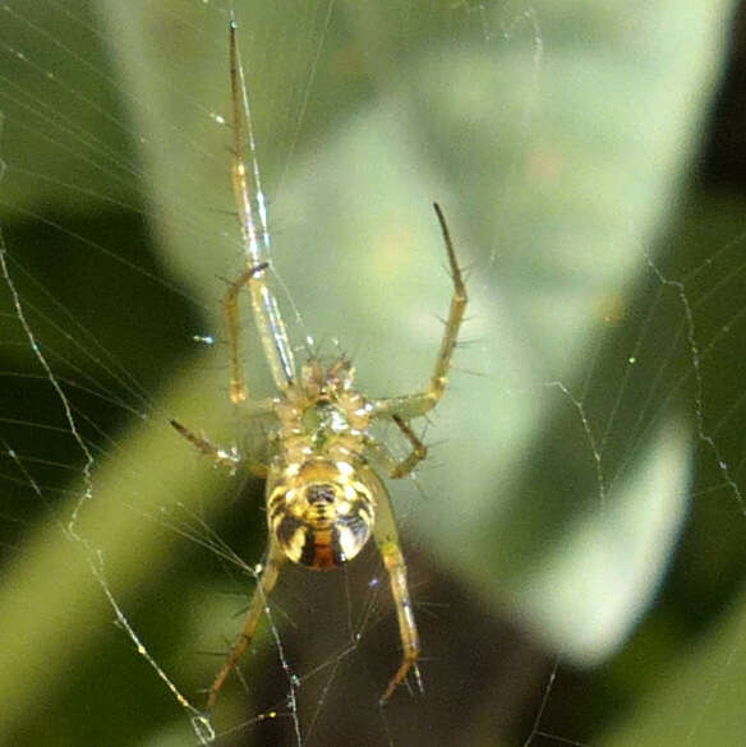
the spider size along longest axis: 0.02 m
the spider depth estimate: 0.06 m
